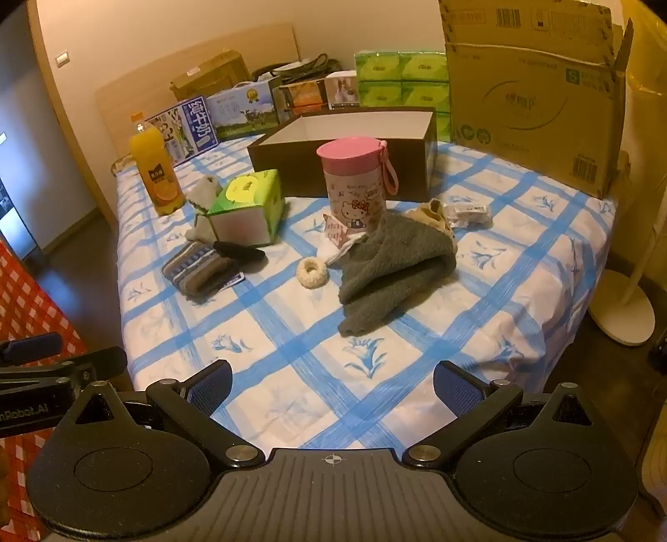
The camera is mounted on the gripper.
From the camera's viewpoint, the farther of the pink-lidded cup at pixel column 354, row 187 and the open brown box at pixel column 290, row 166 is the open brown box.
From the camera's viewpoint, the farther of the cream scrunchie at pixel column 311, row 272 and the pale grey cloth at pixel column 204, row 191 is the pale grey cloth.
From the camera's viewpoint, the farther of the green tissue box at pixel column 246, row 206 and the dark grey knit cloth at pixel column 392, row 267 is the green tissue box.
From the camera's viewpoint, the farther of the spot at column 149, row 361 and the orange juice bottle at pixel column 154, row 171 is the orange juice bottle at pixel column 154, row 171.
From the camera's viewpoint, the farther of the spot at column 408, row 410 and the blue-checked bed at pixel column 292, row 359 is the blue-checked bed at pixel column 292, row 359.
